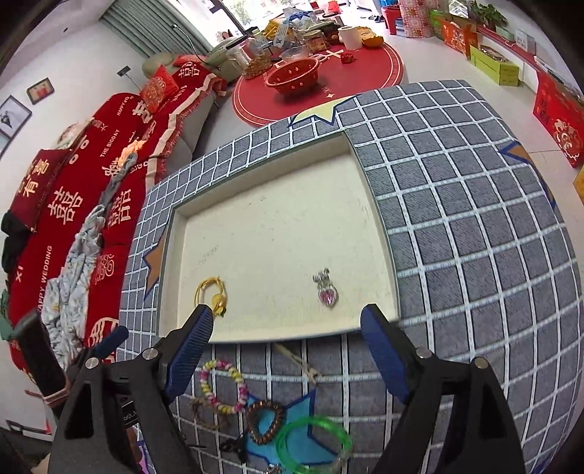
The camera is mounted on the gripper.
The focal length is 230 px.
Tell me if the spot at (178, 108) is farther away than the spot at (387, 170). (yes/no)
yes
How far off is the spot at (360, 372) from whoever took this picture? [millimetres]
167
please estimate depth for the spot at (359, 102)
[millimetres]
282
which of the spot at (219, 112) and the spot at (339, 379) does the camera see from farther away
spot at (219, 112)
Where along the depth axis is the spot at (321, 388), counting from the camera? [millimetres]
176
